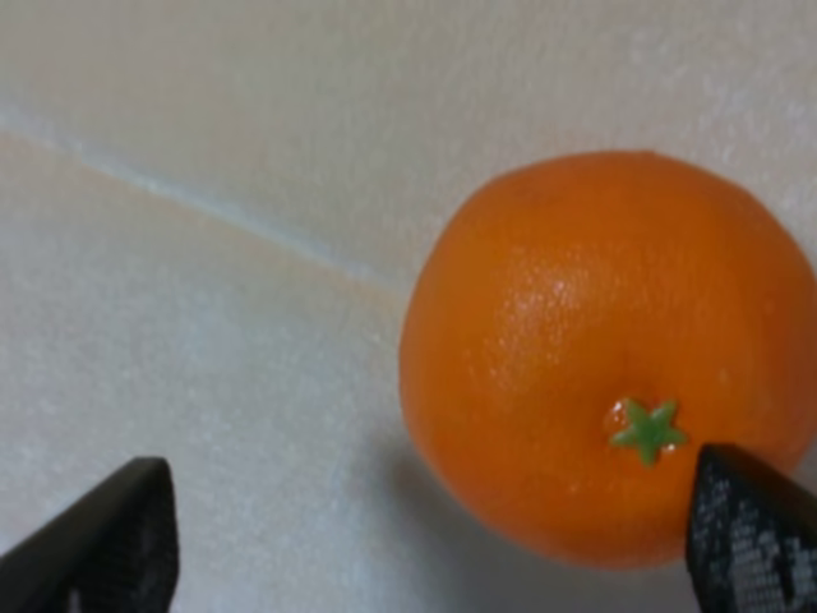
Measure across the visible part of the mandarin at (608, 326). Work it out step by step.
Actual size ≈ 6.7 cm
Opposite edges: (608, 152), (608, 566)
Size in the image = 566 − 152 = 414 px
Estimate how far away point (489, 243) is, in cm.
12.2
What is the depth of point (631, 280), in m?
0.112
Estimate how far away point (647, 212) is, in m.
0.116
